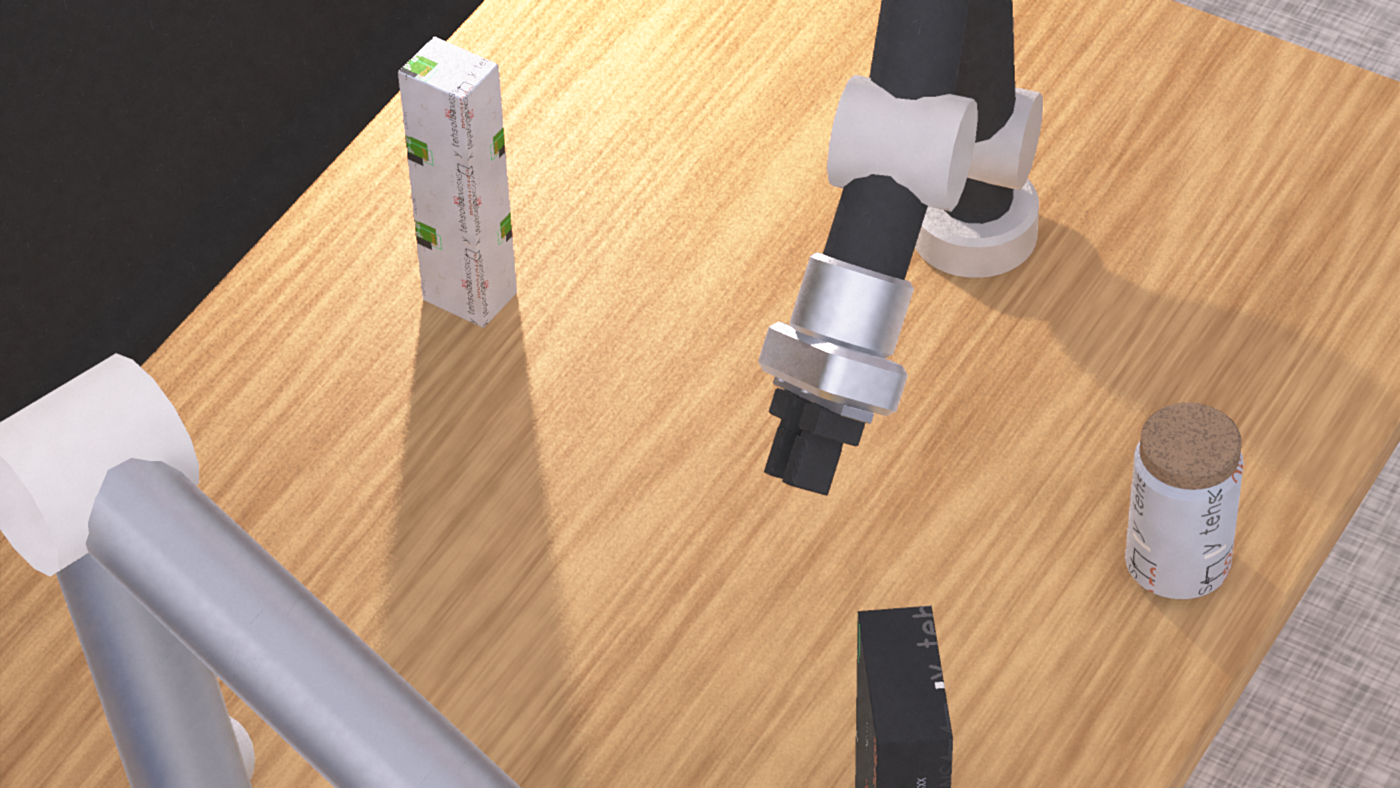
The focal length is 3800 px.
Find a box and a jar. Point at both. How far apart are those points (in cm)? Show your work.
Box: pixel (458, 180), depth ≈ 229.4 cm
Jar: pixel (1184, 501), depth ≈ 214.9 cm
Difference across the image ≈ 46.0 cm
Depth difference = 229.4 − 214.9 = 14.5 cm
Total distance = √(difference across the image² + depth difference²) = √(46.0² + 14.5²) = 48.2 cm
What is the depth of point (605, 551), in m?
2.254
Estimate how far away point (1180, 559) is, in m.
2.186
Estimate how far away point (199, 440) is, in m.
2.322
